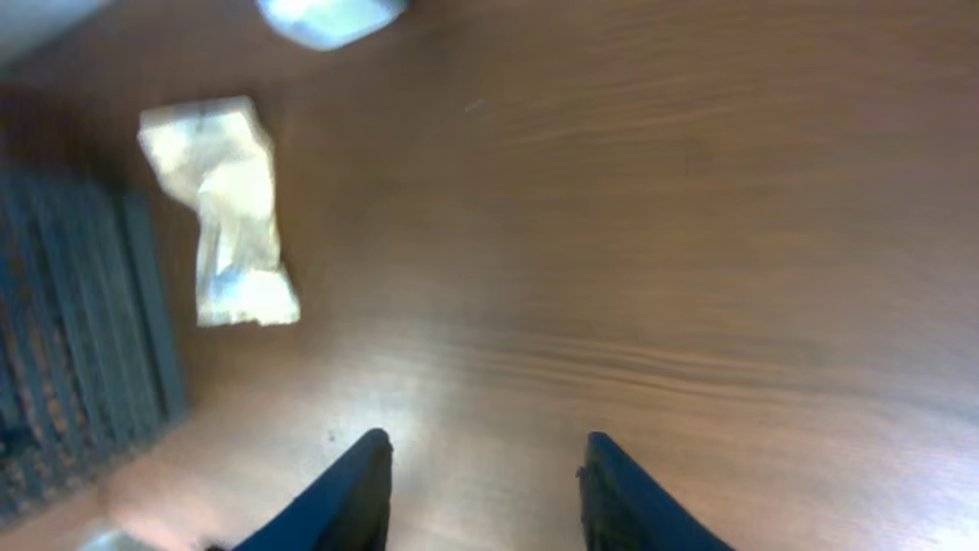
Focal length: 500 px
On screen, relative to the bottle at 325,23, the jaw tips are lower.
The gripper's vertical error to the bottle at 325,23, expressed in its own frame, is 0.089 m up.
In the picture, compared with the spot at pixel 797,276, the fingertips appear lower.
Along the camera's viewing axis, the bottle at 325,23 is 0.387 m out.
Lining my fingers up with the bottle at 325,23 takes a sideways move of 0.128 m left.
